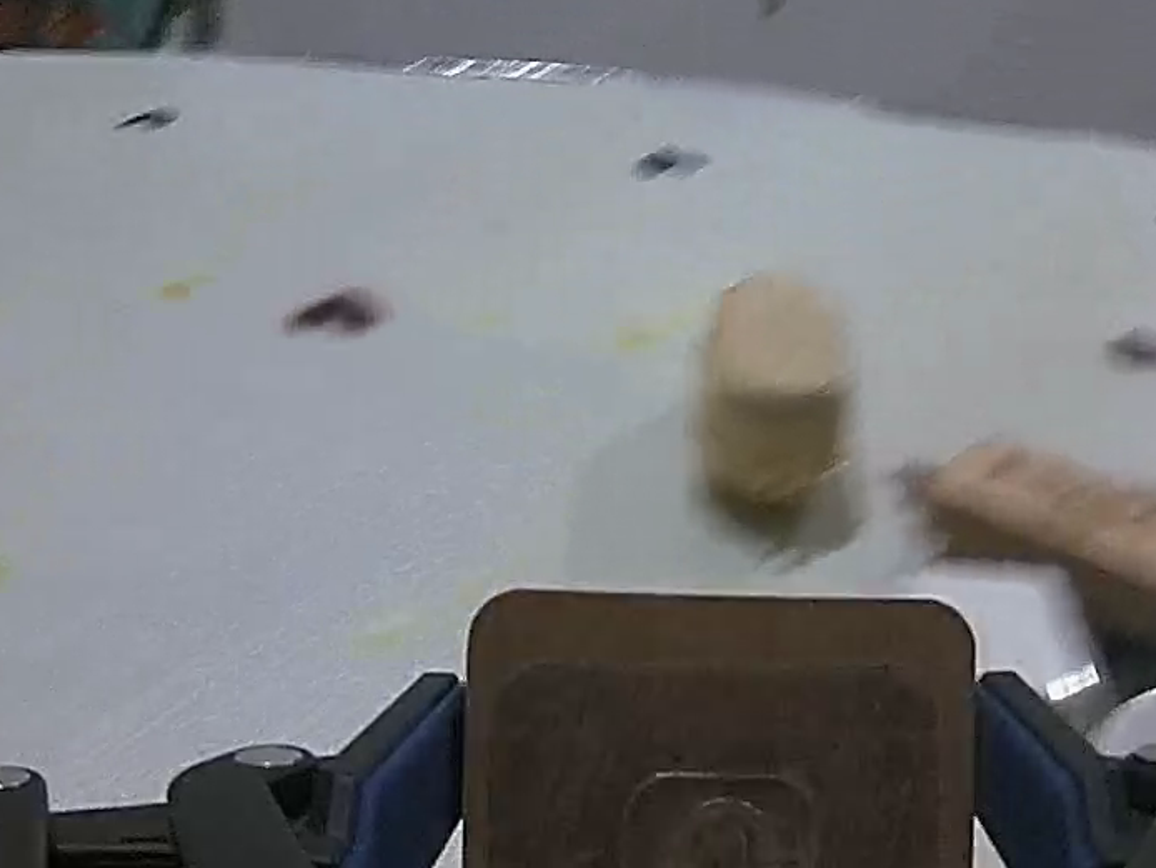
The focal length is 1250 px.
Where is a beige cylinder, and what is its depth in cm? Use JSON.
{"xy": [775, 404], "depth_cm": 31.8}
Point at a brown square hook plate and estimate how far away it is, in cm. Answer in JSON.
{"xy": [720, 803], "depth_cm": 11.0}
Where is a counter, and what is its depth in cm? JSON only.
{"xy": [59, 395], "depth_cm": 33.9}
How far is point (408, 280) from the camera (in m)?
0.425
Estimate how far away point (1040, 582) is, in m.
0.280
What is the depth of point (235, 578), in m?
0.285
